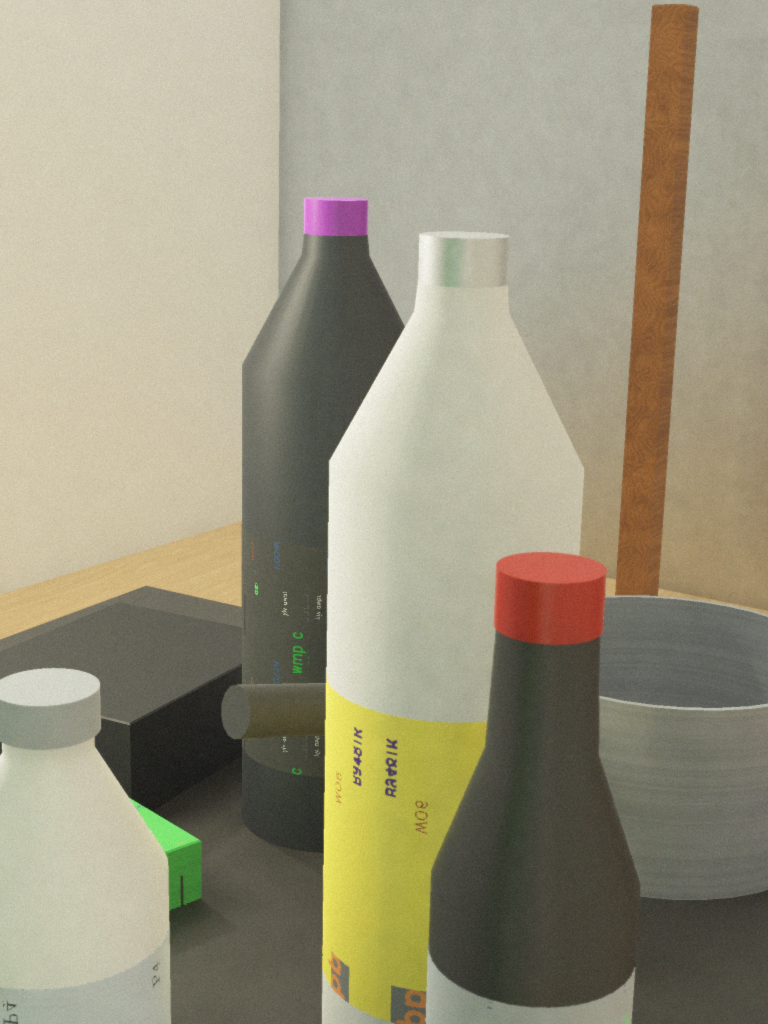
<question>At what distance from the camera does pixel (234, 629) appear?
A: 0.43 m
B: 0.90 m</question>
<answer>B</answer>
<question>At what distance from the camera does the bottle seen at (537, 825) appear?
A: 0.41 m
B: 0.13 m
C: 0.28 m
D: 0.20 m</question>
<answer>A</answer>
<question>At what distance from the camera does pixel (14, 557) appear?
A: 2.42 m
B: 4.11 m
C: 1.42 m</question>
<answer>B</answer>
